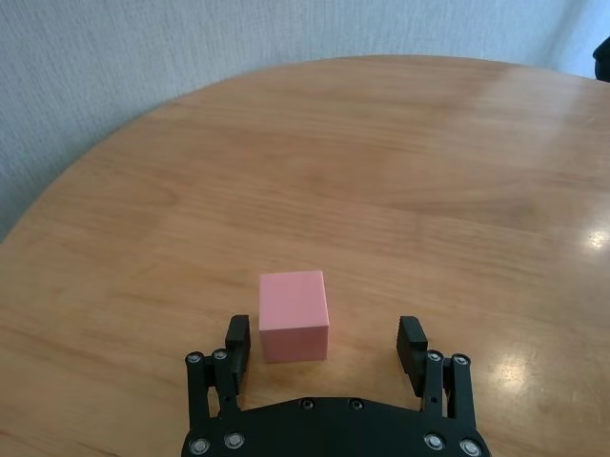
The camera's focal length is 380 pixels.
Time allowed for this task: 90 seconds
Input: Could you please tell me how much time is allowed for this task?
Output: 90 seconds
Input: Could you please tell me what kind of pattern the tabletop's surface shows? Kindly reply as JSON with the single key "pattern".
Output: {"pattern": "wood grain"}
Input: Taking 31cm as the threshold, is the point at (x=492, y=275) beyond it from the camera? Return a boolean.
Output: false
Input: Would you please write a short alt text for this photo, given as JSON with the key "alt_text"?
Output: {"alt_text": "A black two-fingered gripper reaching towards a small pink block on a rounded wooden table"}
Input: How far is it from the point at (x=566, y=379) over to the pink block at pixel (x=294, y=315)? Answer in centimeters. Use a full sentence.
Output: distance from the point at (x=566, y=379) to the pink block at pixel (x=294, y=315) is roughly 12.7cm
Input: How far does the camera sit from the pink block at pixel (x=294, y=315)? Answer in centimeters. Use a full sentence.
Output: Measured from the camera, the pink block at pixel (x=294, y=315) is 16.1cm away.
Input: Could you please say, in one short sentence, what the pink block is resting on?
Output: The pink block is resting on the wooden table.
